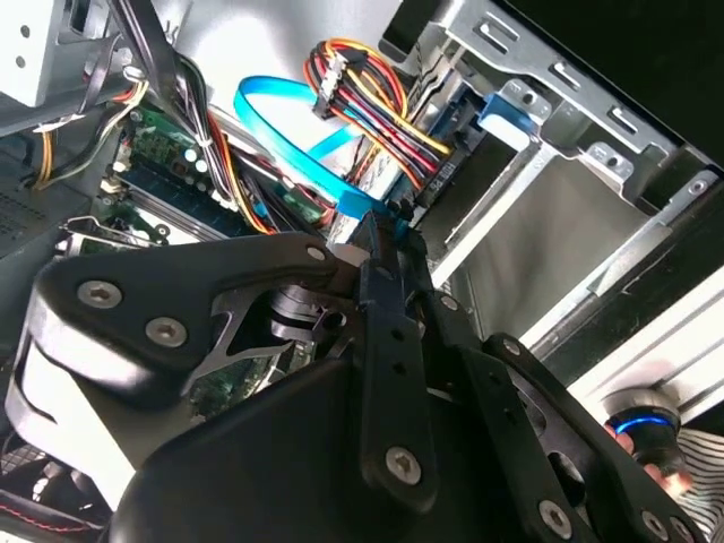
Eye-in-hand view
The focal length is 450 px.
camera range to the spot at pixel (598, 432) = 3.9 in
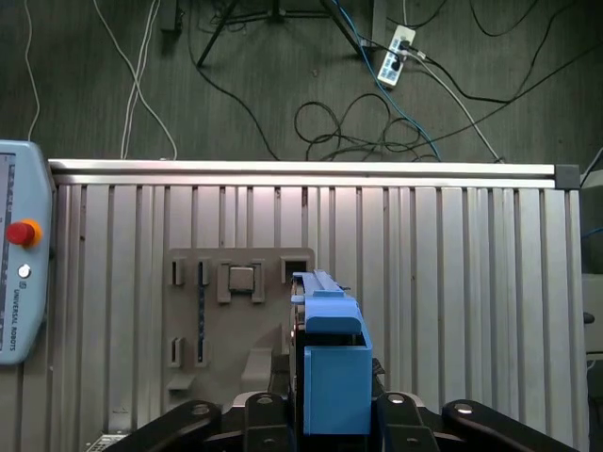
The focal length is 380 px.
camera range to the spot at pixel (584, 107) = 57.8 in
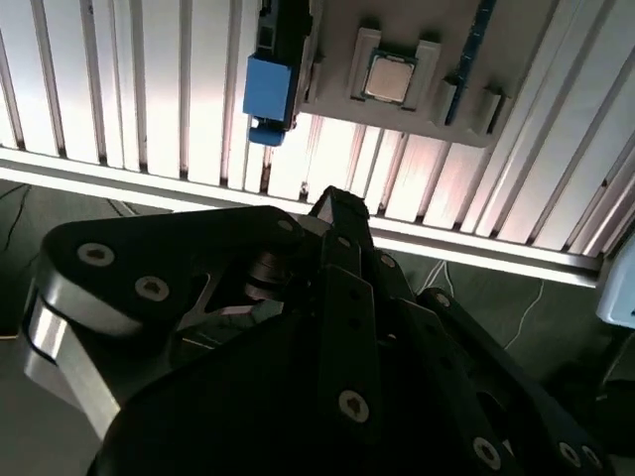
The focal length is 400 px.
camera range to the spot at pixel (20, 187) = 53.9 in
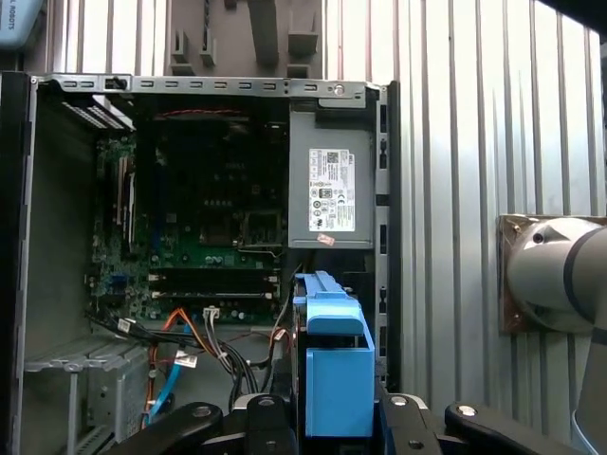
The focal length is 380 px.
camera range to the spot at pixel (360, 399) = 4.3 in
